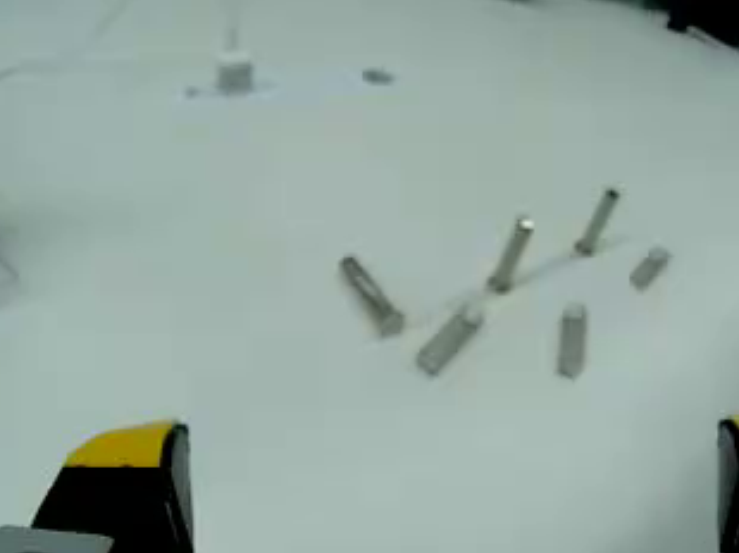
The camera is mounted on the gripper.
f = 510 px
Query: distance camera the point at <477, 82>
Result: approximately 581 millimeters
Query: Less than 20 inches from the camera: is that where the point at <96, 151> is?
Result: yes
